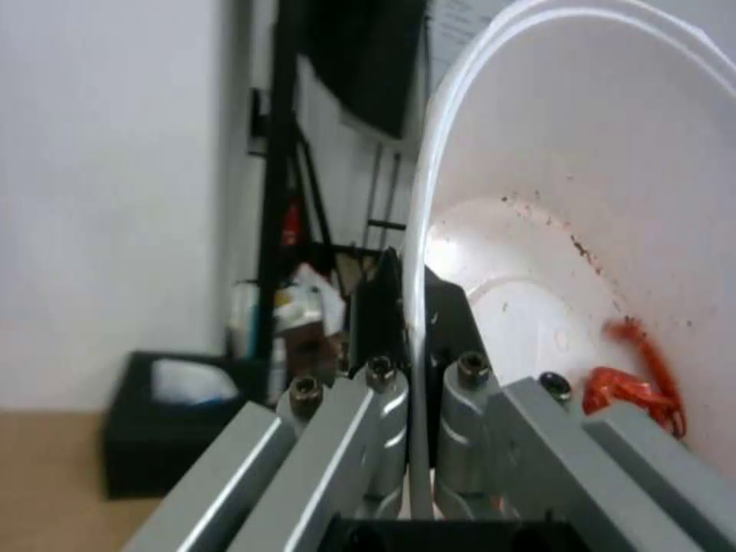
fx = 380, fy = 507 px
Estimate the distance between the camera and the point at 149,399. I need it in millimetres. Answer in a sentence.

In this image, the depth of the point at 149,399 is roughly 502 mm.

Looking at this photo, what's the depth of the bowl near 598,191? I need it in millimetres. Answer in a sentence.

The bowl near 598,191 is at a depth of 227 mm.

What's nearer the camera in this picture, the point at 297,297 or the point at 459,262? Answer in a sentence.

In the depth comparison of the point at 297,297 and the point at 459,262, the closer one is the point at 459,262.

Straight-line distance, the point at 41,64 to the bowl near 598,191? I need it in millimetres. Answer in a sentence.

The 3D distance between the point at 41,64 and the bowl near 598,191 comes to 560 mm.

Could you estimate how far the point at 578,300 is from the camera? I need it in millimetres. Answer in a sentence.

Judging by eye, the point at 578,300 is 233 mm from the camera.

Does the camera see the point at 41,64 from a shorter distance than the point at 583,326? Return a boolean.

False

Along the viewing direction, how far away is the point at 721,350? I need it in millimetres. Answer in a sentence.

The camera is separated from the point at 721,350 by 205 mm.

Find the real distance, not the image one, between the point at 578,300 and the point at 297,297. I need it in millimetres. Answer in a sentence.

The actual distance between the point at 578,300 and the point at 297,297 is close to 962 mm.

